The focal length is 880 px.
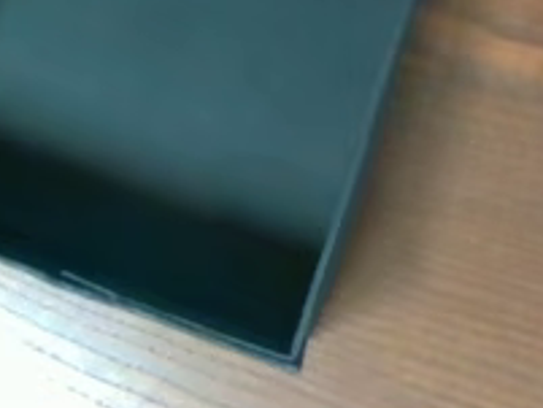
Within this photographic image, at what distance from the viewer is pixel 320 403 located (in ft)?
1.138

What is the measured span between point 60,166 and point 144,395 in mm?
97

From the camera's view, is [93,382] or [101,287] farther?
[93,382]

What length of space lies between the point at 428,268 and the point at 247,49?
0.111 m

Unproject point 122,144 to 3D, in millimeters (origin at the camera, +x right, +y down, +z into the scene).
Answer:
(-61, -25, 355)

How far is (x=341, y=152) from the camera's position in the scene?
34.9cm

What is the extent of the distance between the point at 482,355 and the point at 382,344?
37 mm

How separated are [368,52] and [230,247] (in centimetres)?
9.5

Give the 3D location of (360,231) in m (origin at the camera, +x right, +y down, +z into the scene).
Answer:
(0.034, 0.010, 0.349)

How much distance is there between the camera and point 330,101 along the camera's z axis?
13.78 inches

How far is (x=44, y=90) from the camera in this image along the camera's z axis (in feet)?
1.175

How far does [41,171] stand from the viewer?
1.169ft

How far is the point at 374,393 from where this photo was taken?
0.346 meters

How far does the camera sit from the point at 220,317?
13.76 inches

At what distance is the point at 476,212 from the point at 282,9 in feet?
0.362

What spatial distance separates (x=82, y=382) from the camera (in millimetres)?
353

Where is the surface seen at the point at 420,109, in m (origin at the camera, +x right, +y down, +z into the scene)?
(0.058, -0.038, 0.349)

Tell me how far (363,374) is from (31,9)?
0.657 ft

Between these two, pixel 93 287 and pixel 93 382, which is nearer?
pixel 93 287

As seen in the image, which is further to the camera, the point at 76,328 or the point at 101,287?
the point at 76,328

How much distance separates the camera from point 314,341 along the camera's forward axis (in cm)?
34.8
